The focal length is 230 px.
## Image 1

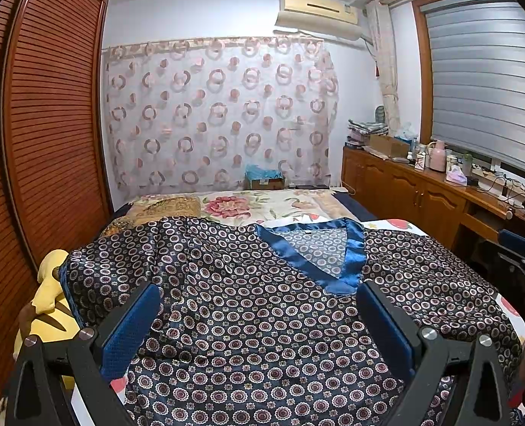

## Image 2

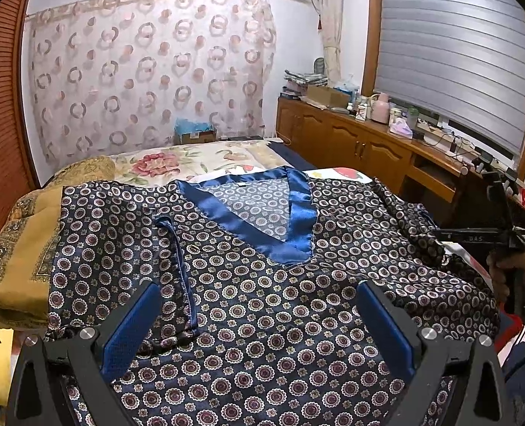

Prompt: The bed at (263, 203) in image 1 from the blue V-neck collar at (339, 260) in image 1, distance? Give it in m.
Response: 1.03m

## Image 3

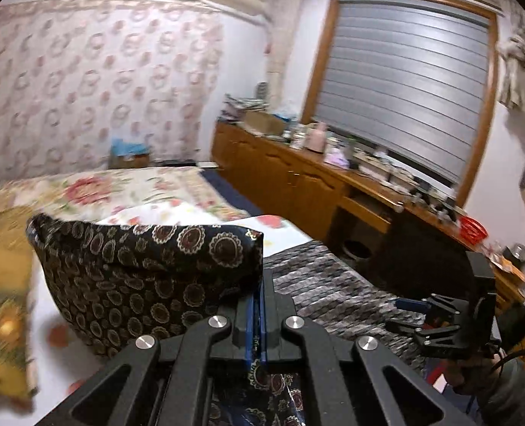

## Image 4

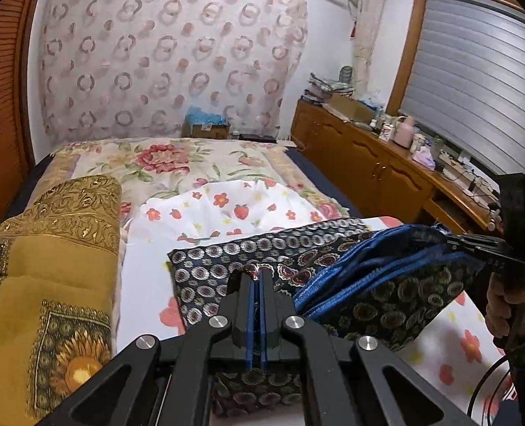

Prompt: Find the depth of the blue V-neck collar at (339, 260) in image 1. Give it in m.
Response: 0.40m

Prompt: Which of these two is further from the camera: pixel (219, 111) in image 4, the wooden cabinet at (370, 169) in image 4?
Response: Pixel (219, 111) in image 4

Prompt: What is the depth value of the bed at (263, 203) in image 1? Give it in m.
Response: 1.41m

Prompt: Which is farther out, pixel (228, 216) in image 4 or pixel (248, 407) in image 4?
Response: Pixel (228, 216) in image 4

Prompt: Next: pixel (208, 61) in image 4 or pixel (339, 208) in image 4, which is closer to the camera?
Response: Pixel (339, 208) in image 4

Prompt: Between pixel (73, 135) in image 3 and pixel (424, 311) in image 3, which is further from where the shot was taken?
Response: Pixel (73, 135) in image 3

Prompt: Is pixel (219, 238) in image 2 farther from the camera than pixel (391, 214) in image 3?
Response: No

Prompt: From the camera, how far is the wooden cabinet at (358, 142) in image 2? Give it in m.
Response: 1.48m

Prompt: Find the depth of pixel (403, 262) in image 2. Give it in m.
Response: 0.29m

